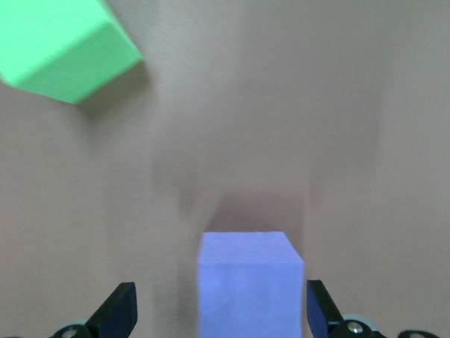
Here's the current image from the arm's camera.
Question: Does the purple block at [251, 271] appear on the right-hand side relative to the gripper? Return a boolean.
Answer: true

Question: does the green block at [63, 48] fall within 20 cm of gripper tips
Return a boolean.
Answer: true

